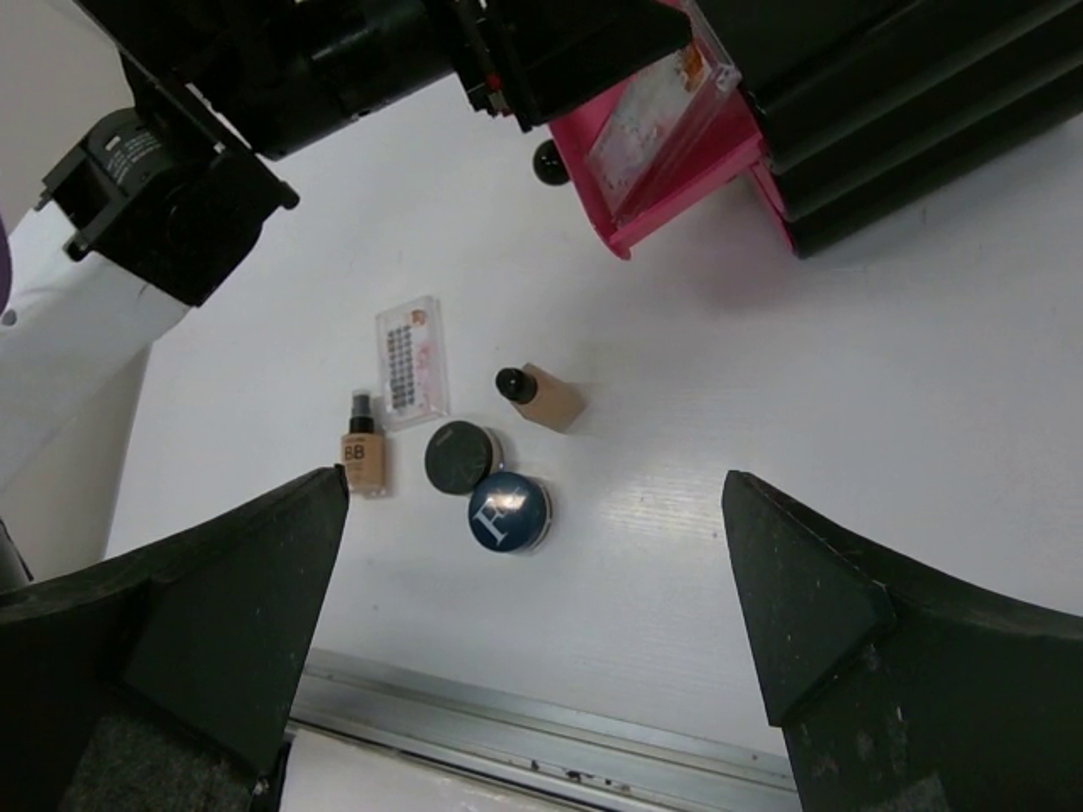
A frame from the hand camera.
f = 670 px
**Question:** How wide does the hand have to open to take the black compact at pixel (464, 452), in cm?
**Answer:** ~6.6 centimeters

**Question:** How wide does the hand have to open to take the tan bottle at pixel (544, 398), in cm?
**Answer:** ~3.5 centimeters

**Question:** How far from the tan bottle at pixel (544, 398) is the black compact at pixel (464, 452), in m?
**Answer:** ~0.099 meters

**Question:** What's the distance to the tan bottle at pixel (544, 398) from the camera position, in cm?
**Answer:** ~48.6 centimeters

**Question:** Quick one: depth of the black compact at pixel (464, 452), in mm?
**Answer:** ~546 millimeters

